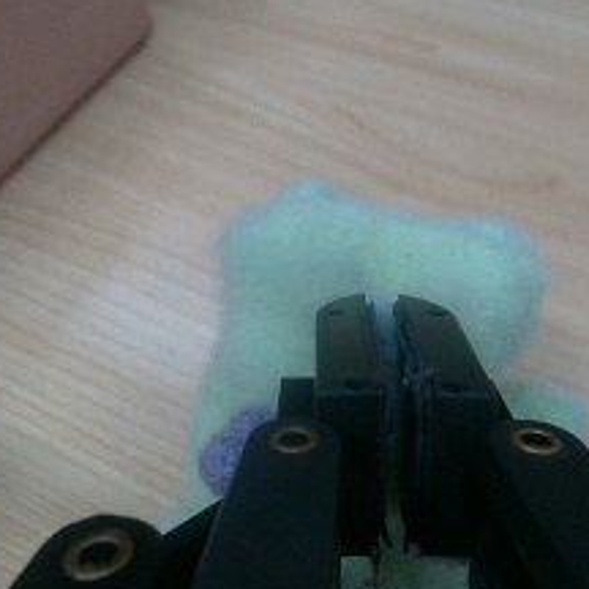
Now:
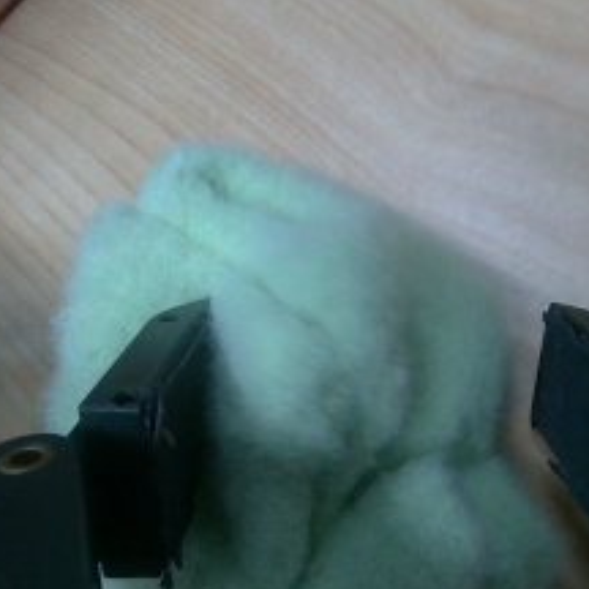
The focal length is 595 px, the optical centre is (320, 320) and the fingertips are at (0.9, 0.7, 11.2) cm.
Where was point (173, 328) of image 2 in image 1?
[358, 353]
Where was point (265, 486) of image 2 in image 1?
[418, 432]
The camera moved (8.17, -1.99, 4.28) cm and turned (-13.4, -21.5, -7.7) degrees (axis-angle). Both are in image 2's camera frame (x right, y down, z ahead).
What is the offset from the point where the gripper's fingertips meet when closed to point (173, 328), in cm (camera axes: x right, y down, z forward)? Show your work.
Match in image 1: (358, 353)
Lens distortion: small
Without the rotation = (358, 353) rotated by (13.4, 21.5, 7.7) degrees = (607, 229)
Disparity in x = 607 - 173 = 434 px
Pixels from centre = 607 - 320 = 287 px
Depth = (focal length * move right - pixels from centre * move ahead) / disparity = (595 * 8.17 - 287 * 4.28) / 434 = (4861.15 - 1228.36) / 434 = 3632.79 / 434 = 8.4 cm
Right of the camera = (x - centre x) * depth / focal length = (173 - 320) * 8.4 / 595 = -2.1 cm
Down from the camera = (y - centre y) * depth / focal length = (328 - 320) * 8.4 / 595 = 0.1 cm
From the fingertips = (right, down, depth) - fingertips = (-2.1, 0.1, 8.4) - (0.9, 0.7, 11.2) = (-3.0, -0.6, -2.8) cm
Is that point where the fingertips would close? maybe
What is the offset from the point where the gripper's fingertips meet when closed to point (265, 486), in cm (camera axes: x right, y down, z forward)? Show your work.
Match in image 1: (418, 432)
Lens distortion: small
Without the rotation = (418, 432) rotated by (13.4, 21.5, 7.7) degrees = (661, 326)
Disparity in x = 661 - 265 = 396 px
Pixels from centre = 661 - 320 = 341 px
Depth = (focal length * move right - pixels from centre * move ahead) / disparity = (595 * 8.17 - 341 * 4.28) / 396 = (4861.15 - 1459.48) / 396 = 3401.67 / 396 = 8.6 cm
Right of the camera = (x - centre x) * depth / focal length = (265 - 320) * 8.6 / 595 = -0.8 cm
Down from the camera = (y - centre y) * depth / focal length = (486 - 320) * 8.6 / 595 = 2.4 cm
From the fingertips = (right, down, depth) - fingertips = (-0.8, 2.4, 8.6) - (0.9, 0.7, 11.2) = (-1.7, 1.7, -2.6) cm
Is that point where the fingertips would close? maybe
